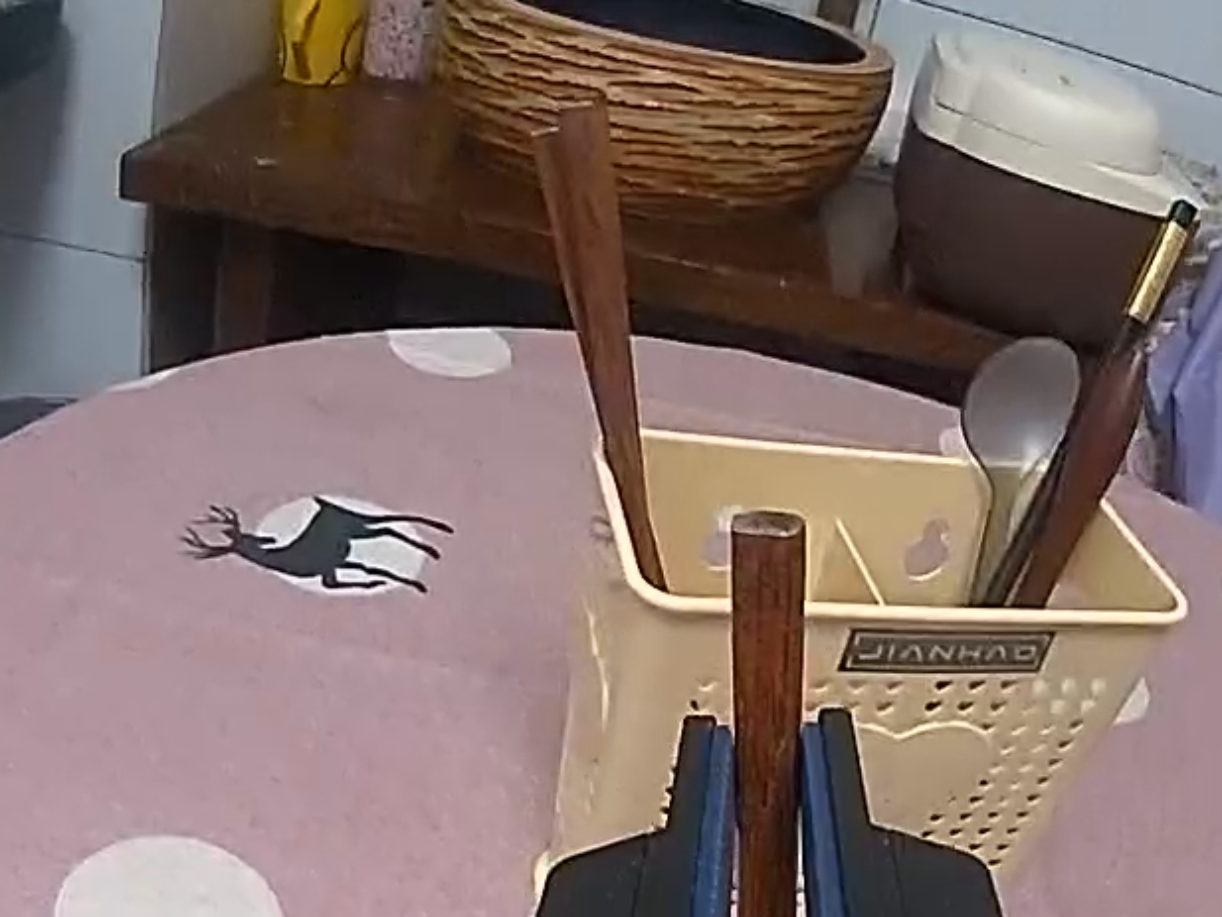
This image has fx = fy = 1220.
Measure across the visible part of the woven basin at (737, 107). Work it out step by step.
True span ≈ 34.6 cm
Edge pixels: (441, 47), (864, 145)
Span in the image = √((864 - 441)² + (145 - 47)²) = 434 px
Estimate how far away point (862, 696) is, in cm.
27.5
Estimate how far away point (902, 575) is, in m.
0.34
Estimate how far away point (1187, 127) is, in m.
1.30
